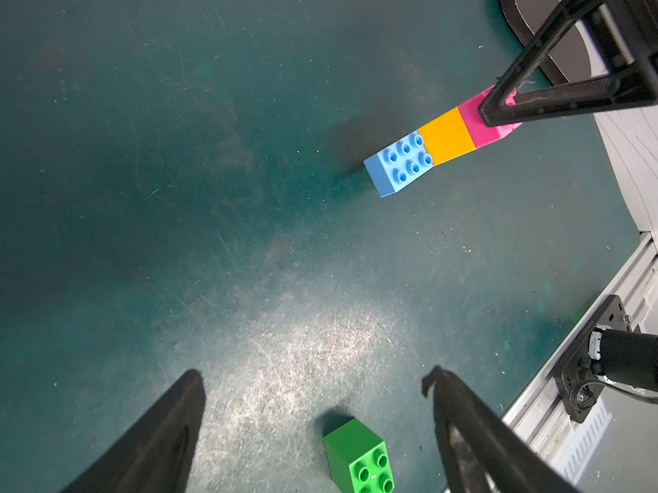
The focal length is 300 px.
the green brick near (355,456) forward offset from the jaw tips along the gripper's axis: 2 inches
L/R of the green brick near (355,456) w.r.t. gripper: Right
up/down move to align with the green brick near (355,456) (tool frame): 5 inches down
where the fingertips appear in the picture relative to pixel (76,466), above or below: Above
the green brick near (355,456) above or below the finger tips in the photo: Below
